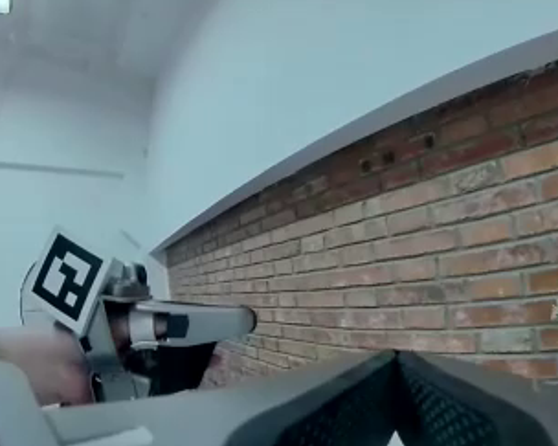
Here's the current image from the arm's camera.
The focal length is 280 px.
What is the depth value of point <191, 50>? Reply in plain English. It's about 177.6 centimeters away.
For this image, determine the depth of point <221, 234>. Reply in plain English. Around 153.6 centimeters.
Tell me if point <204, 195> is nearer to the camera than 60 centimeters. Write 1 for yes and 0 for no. 0
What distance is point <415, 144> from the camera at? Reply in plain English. It's roughly 58.5 centimeters from the lens.
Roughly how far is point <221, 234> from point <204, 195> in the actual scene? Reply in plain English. About 28.3 centimeters, straight-line.
